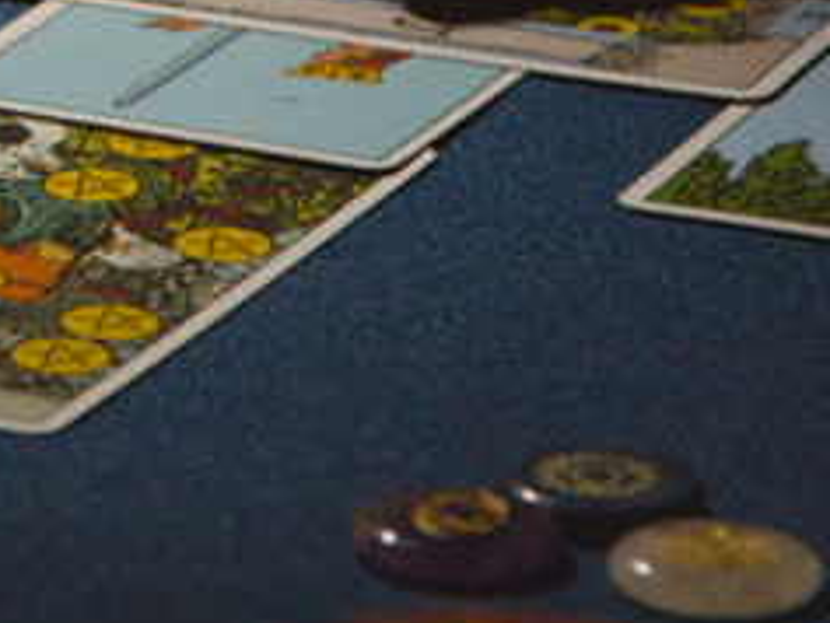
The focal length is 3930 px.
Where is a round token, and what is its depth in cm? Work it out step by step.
Position in the image: (460, 540)
Endpoints: (355, 533), (565, 547)
Apparent size = √((565 − 355)² + (547 − 533)²) = 210 px
Physical size ≈ 2.4 cm
Depth = focal length × physical size ÷ apparent size = 3930 × 2.4 ÷ 210 = 44.9 cm
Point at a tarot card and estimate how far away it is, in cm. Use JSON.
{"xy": [218, 82], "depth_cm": 54.9}
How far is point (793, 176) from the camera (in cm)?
52.4
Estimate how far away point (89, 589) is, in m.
0.443
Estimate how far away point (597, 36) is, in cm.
56.2
